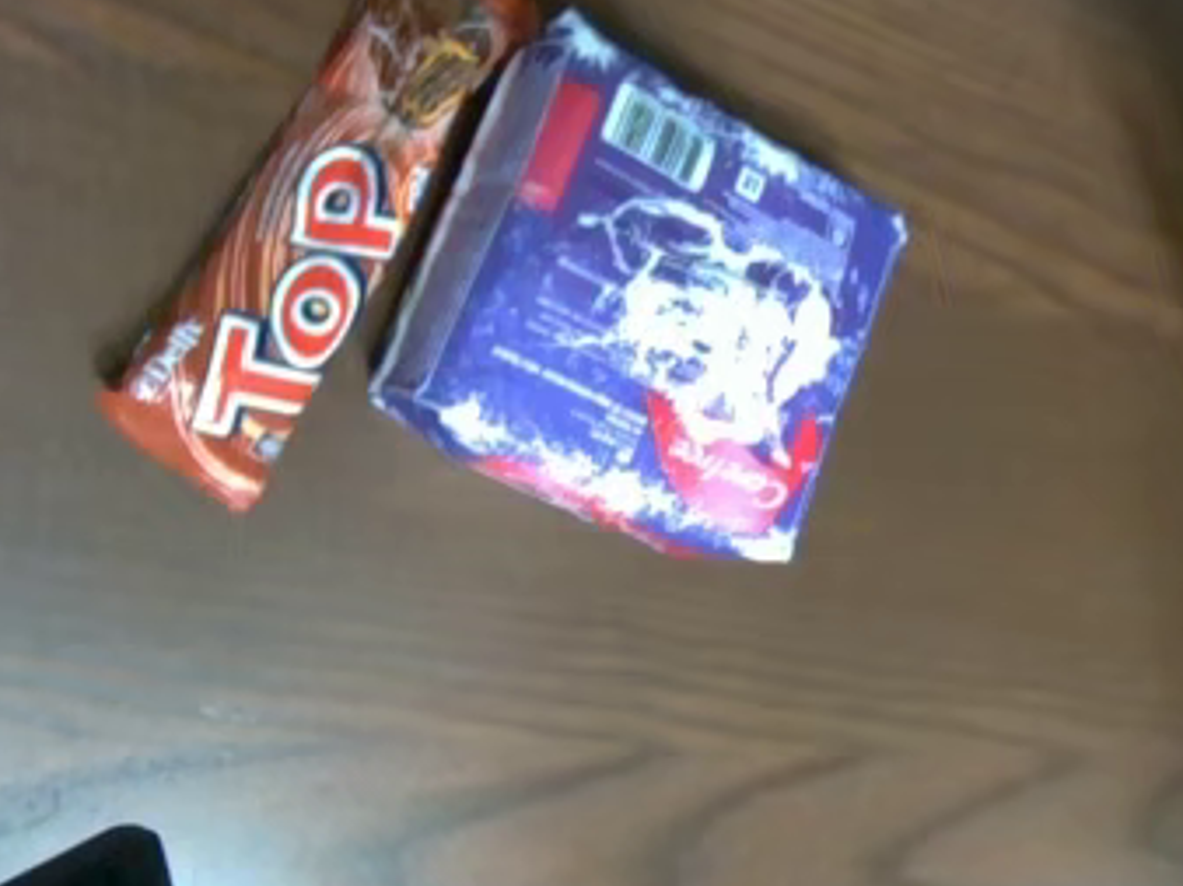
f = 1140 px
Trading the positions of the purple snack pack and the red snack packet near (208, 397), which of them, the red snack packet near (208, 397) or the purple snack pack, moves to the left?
the purple snack pack

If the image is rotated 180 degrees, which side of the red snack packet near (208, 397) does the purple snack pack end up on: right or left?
left

